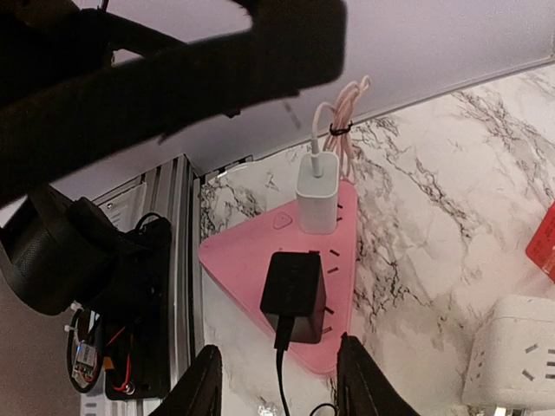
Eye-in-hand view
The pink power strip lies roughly 12.2 centimetres from the fingertips.
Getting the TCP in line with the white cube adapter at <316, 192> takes 2.9 centimetres right and 1.3 centimetres up.
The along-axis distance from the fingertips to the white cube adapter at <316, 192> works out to 11.0 centimetres.
